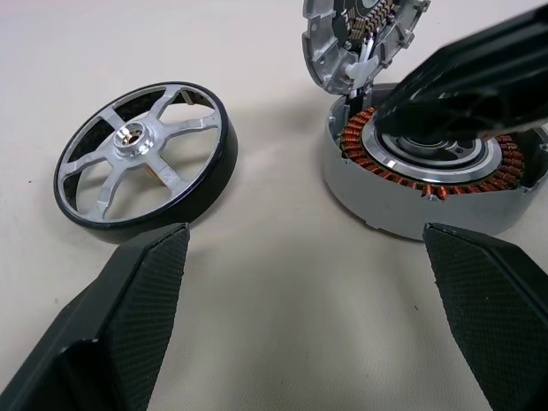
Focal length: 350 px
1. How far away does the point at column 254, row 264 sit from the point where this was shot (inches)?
Roughly 5.4 in from the viewpoint.
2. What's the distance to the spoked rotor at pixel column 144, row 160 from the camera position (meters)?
It's roughly 0.149 m from the lens.
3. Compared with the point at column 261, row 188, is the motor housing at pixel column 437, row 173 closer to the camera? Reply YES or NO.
YES
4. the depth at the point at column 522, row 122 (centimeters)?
It's about 9.7 cm away.
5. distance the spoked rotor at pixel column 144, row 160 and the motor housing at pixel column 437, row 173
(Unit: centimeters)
roughly 12.1 cm
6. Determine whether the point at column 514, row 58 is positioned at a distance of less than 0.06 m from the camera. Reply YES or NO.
NO
